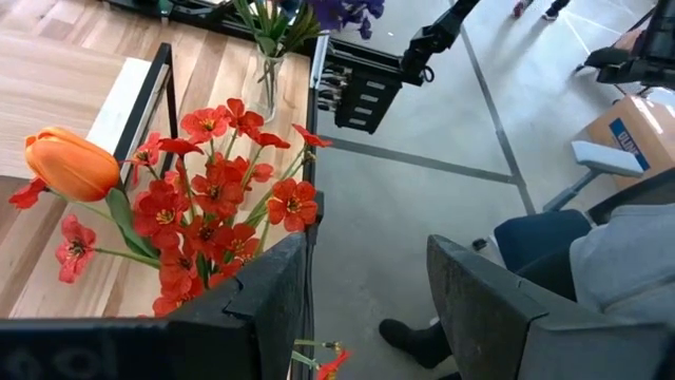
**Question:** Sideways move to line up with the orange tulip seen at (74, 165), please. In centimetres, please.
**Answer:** It's 14.9 centimetres left.

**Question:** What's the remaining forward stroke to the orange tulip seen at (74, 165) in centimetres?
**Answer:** Roughly 7.3 centimetres.

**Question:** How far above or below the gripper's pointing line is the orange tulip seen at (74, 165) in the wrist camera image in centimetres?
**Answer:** Jog 0.9 centimetres up.

